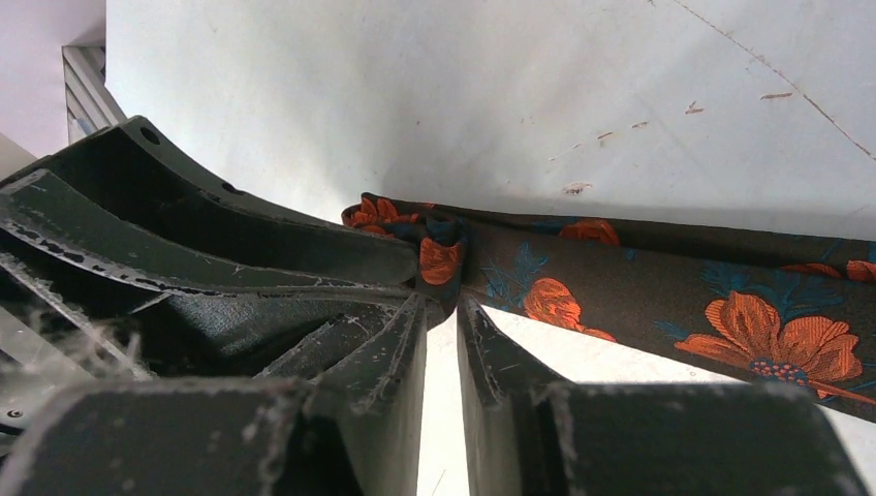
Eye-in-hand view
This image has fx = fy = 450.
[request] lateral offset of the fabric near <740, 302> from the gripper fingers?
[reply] Right 8.5 cm
